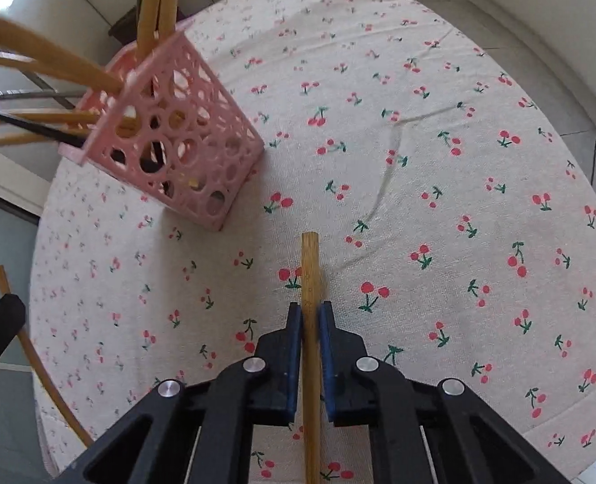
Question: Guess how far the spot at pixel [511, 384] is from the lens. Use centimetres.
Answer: The spot at pixel [511, 384] sits about 9.1 centimetres away.

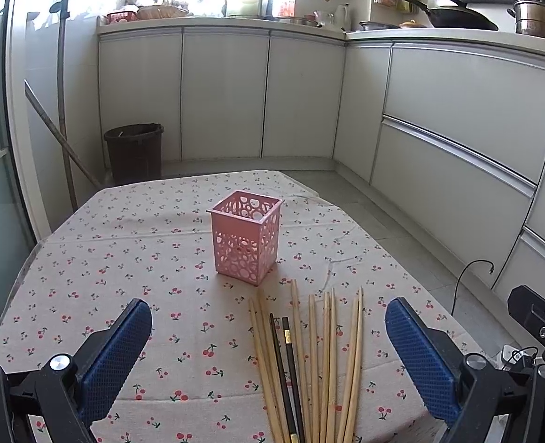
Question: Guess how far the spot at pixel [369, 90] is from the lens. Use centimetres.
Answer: The spot at pixel [369, 90] sits about 114.1 centimetres away.

